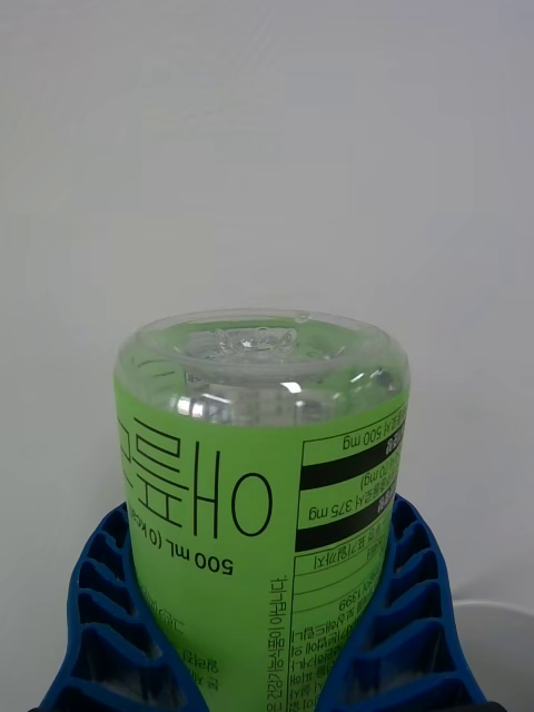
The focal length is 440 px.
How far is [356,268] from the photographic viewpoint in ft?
1.187

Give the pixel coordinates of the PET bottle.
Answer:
[263, 491]

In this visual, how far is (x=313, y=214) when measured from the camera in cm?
35.3

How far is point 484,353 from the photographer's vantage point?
0.382 meters

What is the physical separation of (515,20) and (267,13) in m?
0.205

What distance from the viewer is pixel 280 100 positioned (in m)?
0.341

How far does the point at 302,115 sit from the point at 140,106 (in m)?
0.124

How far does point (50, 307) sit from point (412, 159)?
31.3cm

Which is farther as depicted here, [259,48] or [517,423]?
[517,423]

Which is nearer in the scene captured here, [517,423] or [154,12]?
[154,12]

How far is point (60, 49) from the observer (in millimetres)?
319

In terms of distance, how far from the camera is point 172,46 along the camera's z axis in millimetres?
328

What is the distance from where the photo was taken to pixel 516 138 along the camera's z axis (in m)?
0.364

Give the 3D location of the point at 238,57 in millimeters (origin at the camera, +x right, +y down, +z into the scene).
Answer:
(-21, -233, 335)

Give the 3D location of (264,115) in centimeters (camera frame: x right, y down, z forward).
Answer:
(-0.1, -19.1, 34.1)

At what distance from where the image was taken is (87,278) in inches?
13.25

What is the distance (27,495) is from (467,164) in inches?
17.92
